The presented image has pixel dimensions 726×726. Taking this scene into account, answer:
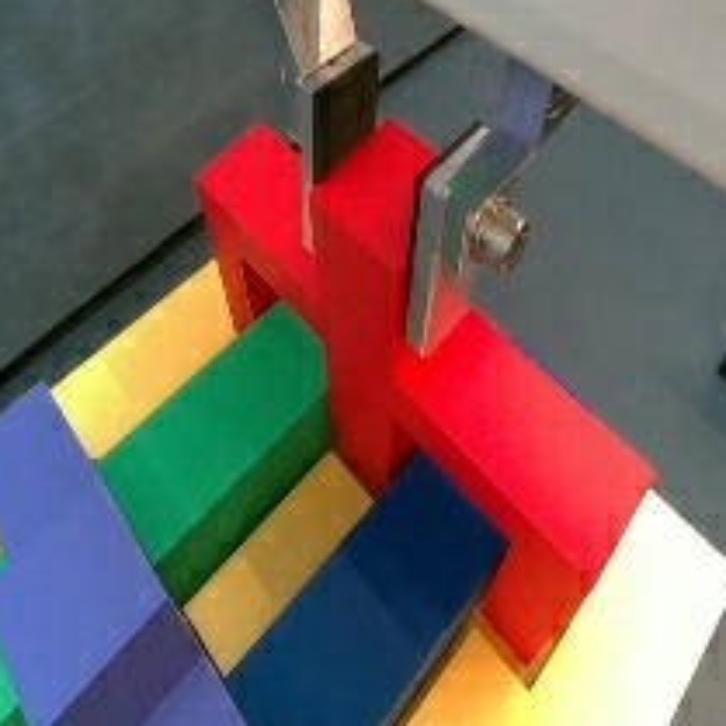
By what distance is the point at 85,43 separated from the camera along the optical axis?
308 mm

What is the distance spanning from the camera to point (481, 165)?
0.109 meters

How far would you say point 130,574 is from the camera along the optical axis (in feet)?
0.376

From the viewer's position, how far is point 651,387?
299mm

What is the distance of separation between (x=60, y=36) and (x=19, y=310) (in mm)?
118

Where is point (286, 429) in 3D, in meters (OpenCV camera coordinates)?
(-0.026, 0.017, 0.188)

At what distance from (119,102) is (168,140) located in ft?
0.102

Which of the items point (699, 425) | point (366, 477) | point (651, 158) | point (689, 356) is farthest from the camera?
point (651, 158)

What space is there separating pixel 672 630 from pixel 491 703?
6.6 cm

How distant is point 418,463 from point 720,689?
0.522 feet

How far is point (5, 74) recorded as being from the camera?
11.29 inches

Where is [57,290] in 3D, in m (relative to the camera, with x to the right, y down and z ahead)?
(-0.174, -0.031, 0.303)

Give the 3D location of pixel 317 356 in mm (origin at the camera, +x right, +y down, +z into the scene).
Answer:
(-17, -2, 202)

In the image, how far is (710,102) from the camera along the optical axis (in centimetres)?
5.8

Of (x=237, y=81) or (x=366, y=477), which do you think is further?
(x=237, y=81)

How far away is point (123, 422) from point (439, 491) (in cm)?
13.1

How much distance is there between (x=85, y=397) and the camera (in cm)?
22.5

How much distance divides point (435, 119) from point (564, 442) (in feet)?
1.017

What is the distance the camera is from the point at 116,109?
317 millimetres

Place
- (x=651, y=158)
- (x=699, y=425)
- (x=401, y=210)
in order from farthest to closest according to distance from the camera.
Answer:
(x=651, y=158)
(x=699, y=425)
(x=401, y=210)

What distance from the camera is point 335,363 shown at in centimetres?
17.4

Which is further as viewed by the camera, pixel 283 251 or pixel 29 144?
pixel 29 144

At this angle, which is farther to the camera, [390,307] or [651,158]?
[651,158]
